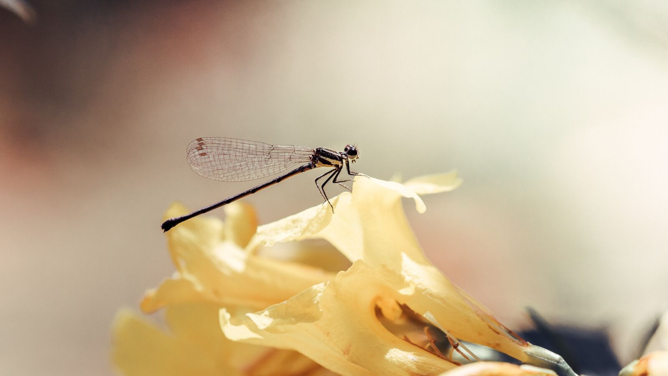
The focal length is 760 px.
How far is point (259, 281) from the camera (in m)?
0.09
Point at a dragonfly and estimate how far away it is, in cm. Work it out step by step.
Pixel: (260, 165)
Edge pixels: (192, 169), (359, 157)
Apparent span = sqrt((359 - 192)^2 + (169 - 157)^2) = 167 px
True span ≈ 2.8 cm
Distance from the camera = focal length * true span / apparent span = 760 * 2.8 / 167 = 12.7 cm
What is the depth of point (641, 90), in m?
0.13
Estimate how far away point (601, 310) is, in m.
0.11
